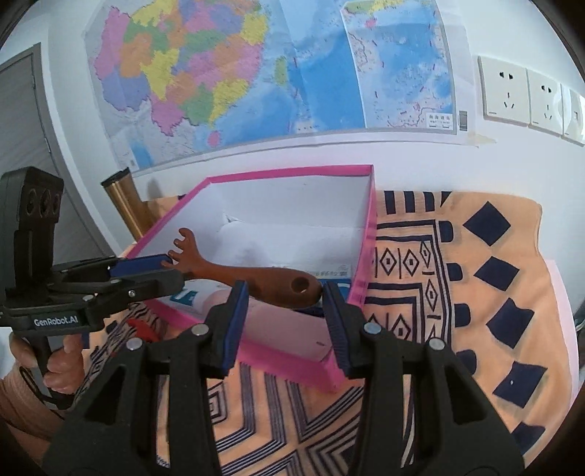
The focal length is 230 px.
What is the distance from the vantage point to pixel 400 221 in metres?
0.303

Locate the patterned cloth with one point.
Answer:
(475, 293)

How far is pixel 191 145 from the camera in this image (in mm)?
436

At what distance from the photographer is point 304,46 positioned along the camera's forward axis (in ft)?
0.766

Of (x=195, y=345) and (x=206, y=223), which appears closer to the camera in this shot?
(x=195, y=345)

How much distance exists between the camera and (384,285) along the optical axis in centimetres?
25.9

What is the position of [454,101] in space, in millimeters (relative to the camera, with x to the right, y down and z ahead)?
(221, -170, 193)

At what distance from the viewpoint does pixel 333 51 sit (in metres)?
0.224

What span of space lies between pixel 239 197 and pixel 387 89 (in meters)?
0.299

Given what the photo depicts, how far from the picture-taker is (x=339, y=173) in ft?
0.955

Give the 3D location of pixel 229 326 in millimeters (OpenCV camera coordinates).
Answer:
(-21, 37, 81)

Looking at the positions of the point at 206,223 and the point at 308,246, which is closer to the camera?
the point at 308,246

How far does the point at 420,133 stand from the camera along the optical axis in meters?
0.246

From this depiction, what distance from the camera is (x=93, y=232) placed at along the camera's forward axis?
107.4 cm

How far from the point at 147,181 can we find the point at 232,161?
1.212 ft

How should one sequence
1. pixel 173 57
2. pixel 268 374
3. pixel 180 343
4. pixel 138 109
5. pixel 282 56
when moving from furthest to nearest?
1. pixel 138 109
2. pixel 173 57
3. pixel 282 56
4. pixel 268 374
5. pixel 180 343

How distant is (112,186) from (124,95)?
26.4 centimetres

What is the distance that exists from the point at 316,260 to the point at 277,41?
328 millimetres
